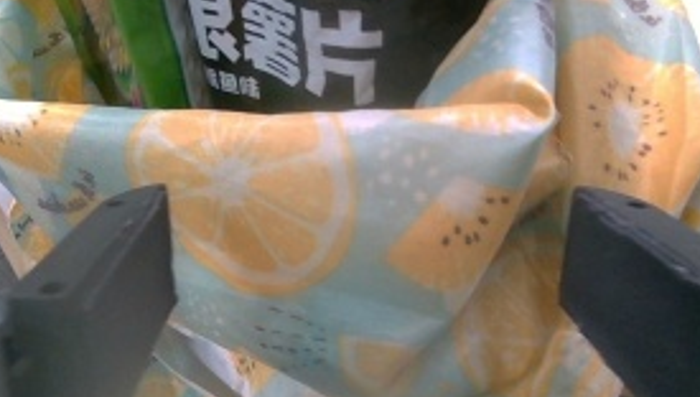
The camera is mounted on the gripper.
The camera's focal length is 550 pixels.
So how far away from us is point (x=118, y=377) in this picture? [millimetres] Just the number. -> 72
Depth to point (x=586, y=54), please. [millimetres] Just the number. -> 134
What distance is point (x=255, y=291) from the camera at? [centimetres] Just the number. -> 10.7
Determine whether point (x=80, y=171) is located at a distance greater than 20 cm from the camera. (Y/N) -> N
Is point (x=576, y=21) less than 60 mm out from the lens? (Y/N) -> N
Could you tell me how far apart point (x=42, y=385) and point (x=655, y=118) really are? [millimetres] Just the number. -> 134
